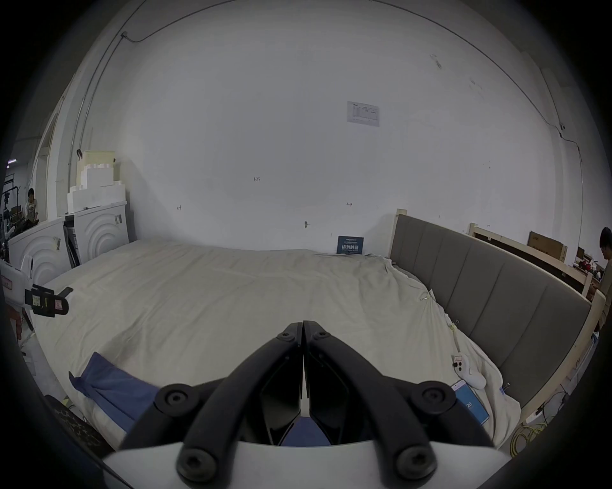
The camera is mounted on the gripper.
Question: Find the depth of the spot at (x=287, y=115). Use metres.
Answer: 0.974 metres.

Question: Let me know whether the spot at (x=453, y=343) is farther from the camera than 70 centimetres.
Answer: No.

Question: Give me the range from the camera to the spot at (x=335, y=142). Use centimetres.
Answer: 102.4 centimetres.

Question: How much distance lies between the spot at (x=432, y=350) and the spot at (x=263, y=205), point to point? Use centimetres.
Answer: 114.5 centimetres.

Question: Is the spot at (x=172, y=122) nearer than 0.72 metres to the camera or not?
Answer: No.

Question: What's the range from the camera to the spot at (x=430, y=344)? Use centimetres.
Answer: 38.8 centimetres.

